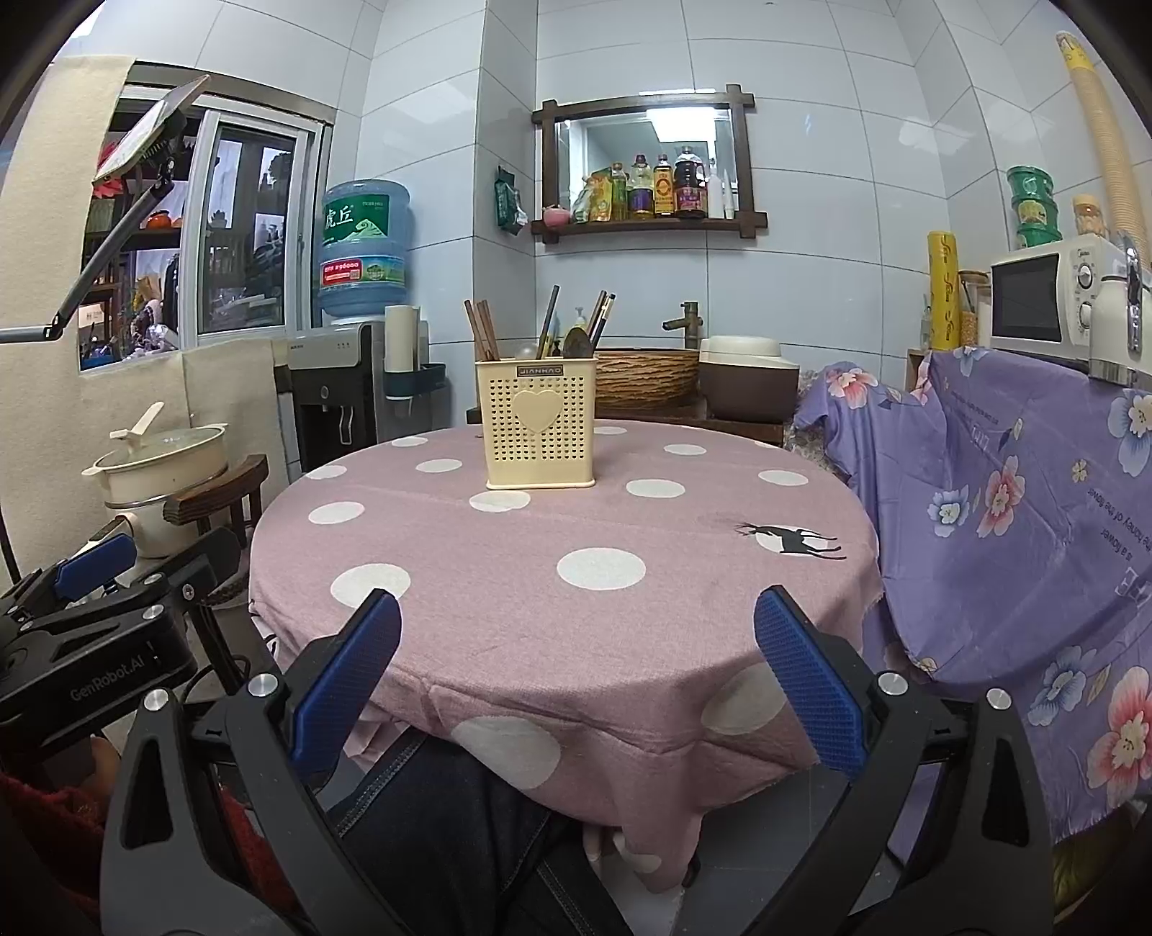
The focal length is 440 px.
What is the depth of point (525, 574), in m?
0.350
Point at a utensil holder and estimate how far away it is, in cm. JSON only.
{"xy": [538, 407], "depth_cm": 51.8}
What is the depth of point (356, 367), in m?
0.981
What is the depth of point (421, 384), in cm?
107.9
